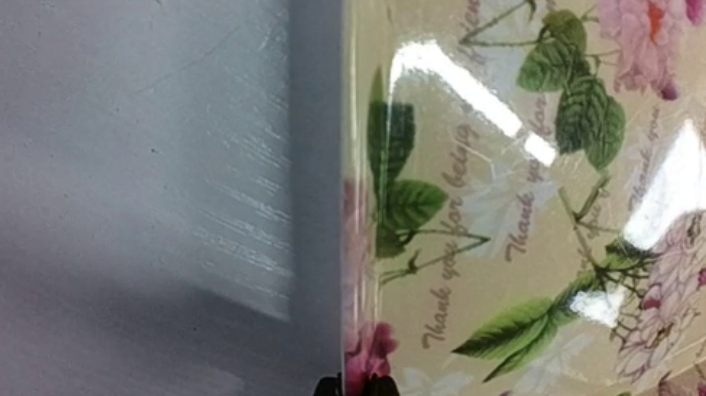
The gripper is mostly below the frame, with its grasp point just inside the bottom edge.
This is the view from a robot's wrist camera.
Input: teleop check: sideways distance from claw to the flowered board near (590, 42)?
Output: Right: 4.8 cm.
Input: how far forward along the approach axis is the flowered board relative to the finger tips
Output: 3.2 cm.
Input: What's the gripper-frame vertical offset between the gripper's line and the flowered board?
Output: Up: 6.6 cm.
